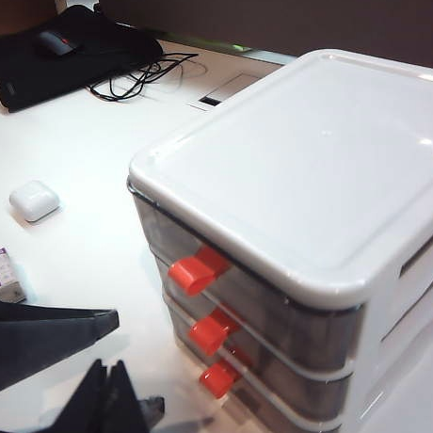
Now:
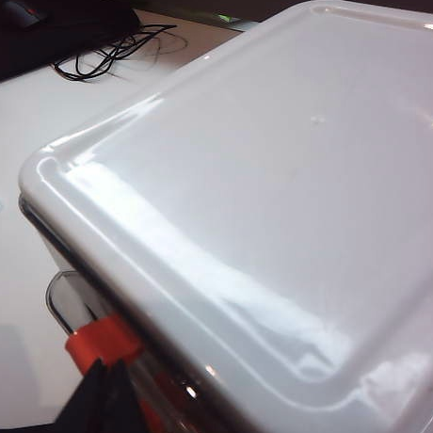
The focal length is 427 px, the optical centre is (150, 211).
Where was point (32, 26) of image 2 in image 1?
[67, 54]
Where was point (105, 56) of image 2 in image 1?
[136, 80]
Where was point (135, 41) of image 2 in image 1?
[161, 68]
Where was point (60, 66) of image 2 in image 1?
[96, 89]
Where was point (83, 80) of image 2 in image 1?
[118, 101]
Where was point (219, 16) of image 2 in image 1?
[234, 46]
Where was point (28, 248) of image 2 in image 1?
[94, 237]
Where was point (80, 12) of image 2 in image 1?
[108, 42]
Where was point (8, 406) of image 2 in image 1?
[100, 350]
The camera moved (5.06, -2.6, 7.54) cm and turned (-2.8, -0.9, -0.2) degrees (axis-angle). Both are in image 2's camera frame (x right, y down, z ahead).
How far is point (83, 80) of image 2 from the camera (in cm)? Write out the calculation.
Match in image 1: (118, 101)
Lens distortion: small
Corrected for the turn = (118, 101) rotated by (2.8, 0.9, 0.2) degrees = (125, 78)
Shift in x = 125 - 83 = 42 px
Pixels from centre = 125 - 150 = -25 px
Depth = (focal length * move right - pixels from centre * move ahead) / shift = (427 * 5.06 - (-25) * 7.54) / 42 = (2160.62 - (-188.5)) / 42 = 2349.12 / 42 = 55.9 cm
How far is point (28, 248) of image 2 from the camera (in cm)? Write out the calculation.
Match in image 1: (94, 237)
Lens distortion: small
Corrected for the turn = (94, 237) rotated by (2.8, 0.9, 0.2) degrees = (101, 216)
Shift in x = 101 - 28 = 73 px
Pixels from centre = 101 - 150 = -49 px
Depth = (focal length * move right - pixels from centre * move ahead) / shift = (427 * 5.06 - (-49) * 7.54) / 73 = (2160.62 - (-369.46)) / 73 = 2530.08 / 73 = 34.7 cm
